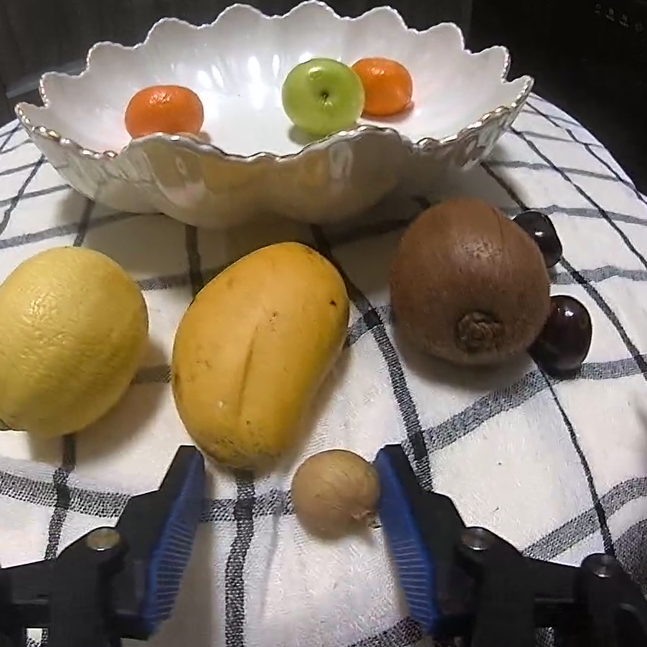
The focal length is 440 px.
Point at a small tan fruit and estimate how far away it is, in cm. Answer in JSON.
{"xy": [336, 483], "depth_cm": 10.6}
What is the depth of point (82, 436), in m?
0.137
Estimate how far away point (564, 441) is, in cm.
12.7
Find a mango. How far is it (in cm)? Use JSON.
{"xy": [260, 337], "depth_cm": 12.2}
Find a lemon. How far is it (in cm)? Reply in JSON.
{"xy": [61, 343], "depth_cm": 10.9}
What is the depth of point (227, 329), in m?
0.123
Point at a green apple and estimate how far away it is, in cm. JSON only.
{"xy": [323, 94], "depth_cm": 21.6}
